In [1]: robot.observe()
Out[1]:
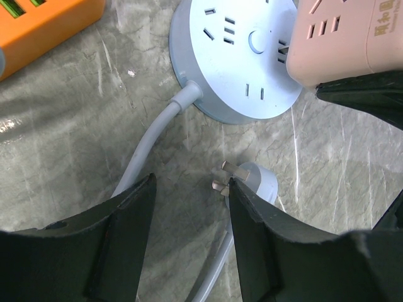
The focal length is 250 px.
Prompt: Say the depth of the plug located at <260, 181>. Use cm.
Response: 15.5 centimetres

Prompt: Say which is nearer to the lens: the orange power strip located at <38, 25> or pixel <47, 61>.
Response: The orange power strip located at <38, 25>

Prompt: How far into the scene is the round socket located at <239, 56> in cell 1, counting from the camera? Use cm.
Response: 15.2 centimetres

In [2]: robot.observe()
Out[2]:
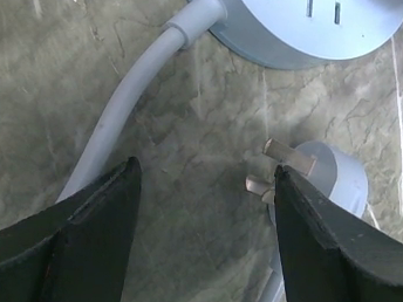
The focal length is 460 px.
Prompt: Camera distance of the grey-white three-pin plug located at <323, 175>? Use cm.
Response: 15.8 centimetres

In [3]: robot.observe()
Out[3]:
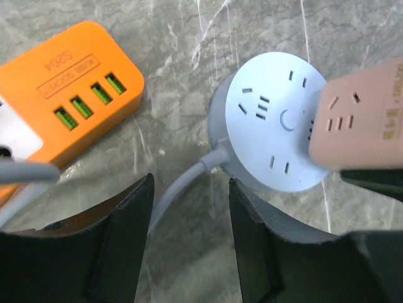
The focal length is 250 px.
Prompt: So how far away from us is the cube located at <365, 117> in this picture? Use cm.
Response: 12.4 centimetres

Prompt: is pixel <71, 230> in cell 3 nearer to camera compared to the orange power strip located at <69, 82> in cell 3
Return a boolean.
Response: True

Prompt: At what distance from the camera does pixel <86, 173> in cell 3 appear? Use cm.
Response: 15.1 centimetres

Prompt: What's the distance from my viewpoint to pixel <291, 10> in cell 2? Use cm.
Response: 14.7 centimetres

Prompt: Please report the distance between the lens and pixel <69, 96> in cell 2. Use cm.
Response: 14.5 centimetres

